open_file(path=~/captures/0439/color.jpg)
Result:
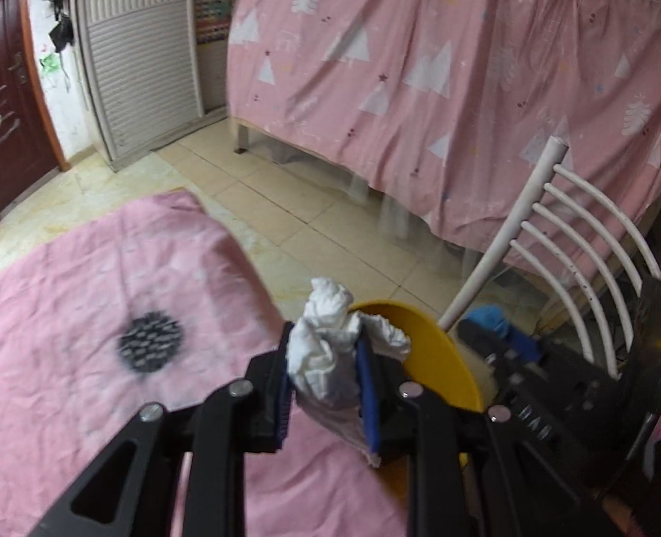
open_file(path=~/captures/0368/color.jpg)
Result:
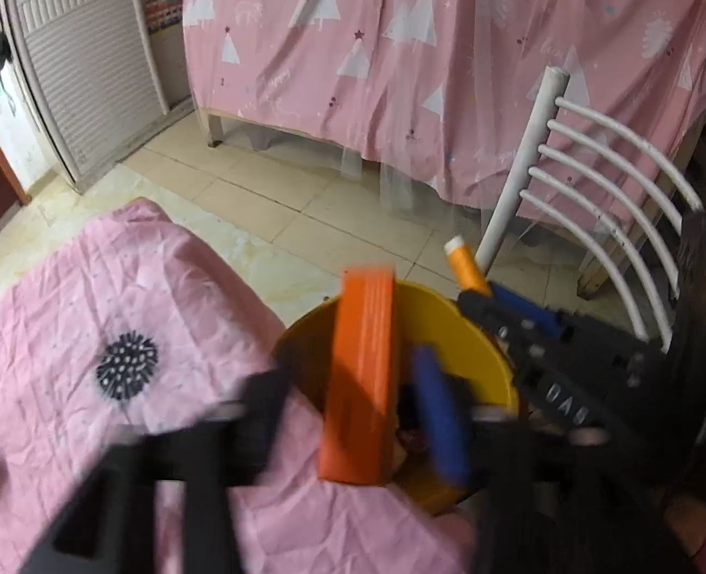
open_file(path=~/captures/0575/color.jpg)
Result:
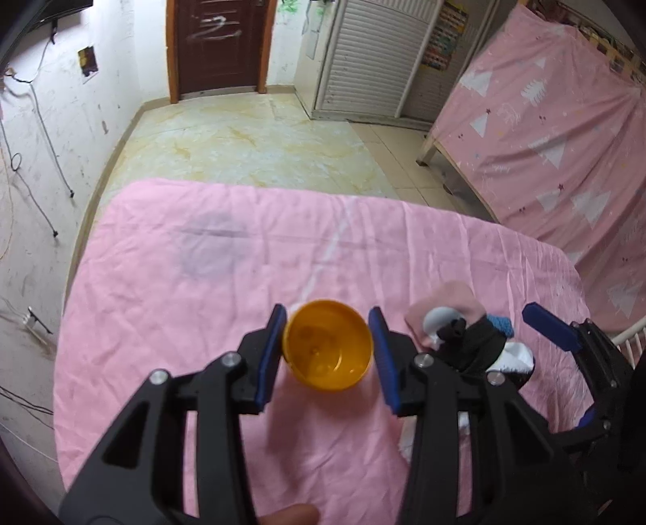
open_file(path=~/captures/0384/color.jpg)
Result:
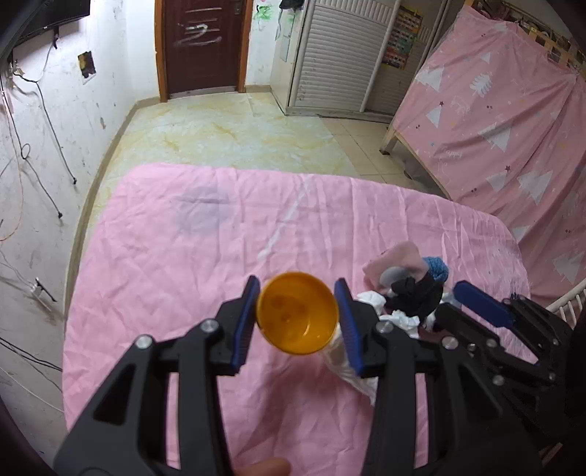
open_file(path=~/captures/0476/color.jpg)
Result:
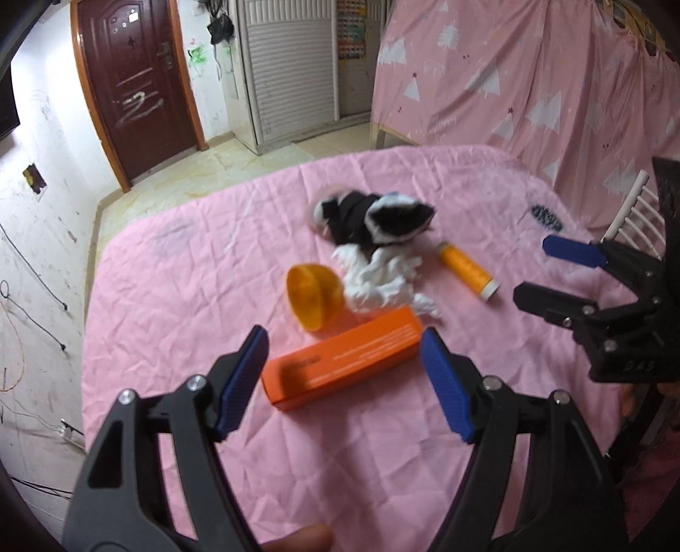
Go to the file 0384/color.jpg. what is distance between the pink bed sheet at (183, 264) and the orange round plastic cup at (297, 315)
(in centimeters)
9.8 cm

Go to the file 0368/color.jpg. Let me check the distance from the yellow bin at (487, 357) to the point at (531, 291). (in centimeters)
95.6 cm

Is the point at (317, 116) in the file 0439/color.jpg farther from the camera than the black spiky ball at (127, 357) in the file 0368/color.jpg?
Yes

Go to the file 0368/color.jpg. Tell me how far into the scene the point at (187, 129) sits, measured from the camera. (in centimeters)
172.8 cm

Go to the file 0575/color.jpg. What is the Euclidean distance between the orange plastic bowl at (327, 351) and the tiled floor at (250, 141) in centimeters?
160.7 cm

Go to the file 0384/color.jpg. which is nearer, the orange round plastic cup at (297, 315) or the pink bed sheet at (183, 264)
The orange round plastic cup

